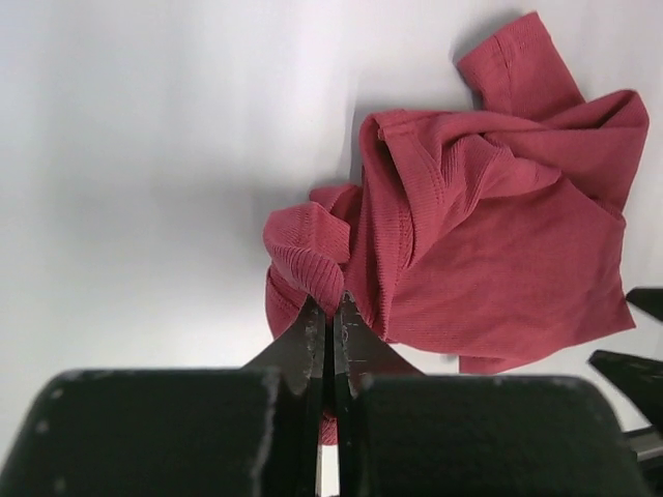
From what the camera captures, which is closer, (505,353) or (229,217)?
(229,217)

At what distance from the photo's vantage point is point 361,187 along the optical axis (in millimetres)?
228

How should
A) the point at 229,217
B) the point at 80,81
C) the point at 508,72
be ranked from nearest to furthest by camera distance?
the point at 80,81, the point at 229,217, the point at 508,72

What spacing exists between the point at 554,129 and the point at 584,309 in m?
0.124

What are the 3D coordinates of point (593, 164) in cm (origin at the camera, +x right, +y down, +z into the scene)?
(17.4, -5.9, 27.1)

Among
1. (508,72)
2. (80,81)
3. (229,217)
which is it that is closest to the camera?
(80,81)

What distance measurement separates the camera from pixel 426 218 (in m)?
0.213

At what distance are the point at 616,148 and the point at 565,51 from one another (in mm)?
73

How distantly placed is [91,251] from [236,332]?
0.082 meters

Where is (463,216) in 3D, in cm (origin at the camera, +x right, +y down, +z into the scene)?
(7.5, -2.0, 23.5)

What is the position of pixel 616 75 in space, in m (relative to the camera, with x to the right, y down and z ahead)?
(0.204, -0.128, 0.290)

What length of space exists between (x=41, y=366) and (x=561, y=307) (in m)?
0.302

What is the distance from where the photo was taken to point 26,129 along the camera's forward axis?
164mm

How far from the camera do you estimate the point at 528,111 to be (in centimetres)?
26.2

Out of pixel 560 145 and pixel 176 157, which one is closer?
pixel 176 157

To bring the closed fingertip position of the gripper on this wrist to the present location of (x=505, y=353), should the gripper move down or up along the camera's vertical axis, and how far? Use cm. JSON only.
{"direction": "down", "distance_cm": 4.7}

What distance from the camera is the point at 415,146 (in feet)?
0.715

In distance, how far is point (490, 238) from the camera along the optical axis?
0.253 m

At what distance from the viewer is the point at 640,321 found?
38.0cm

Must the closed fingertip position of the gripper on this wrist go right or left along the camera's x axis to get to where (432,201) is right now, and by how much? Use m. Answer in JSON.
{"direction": "right", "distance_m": 0.053}

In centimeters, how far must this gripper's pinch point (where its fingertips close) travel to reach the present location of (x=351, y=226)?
8.4

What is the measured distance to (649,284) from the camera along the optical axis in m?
0.368

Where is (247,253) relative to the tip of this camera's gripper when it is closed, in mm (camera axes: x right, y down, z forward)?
(-44, -17, 63)

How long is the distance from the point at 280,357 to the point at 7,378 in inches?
6.79

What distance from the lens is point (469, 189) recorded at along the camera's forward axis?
0.751ft

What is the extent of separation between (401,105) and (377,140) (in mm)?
28
